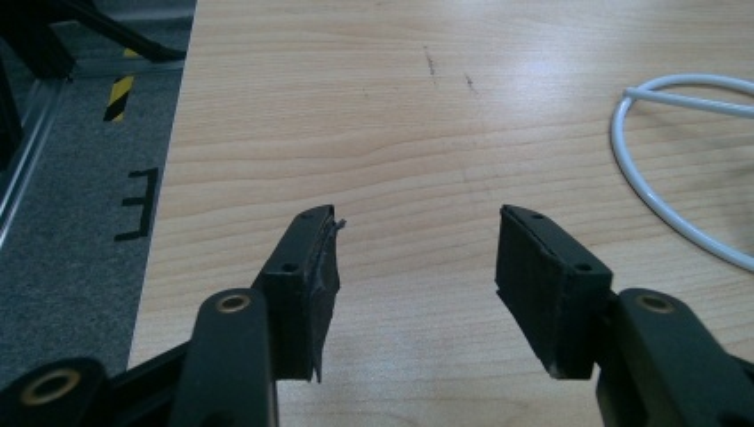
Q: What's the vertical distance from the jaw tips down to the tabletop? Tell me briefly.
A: The tips are 6 cm up.
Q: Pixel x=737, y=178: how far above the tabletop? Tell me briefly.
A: Its height is 0 cm.
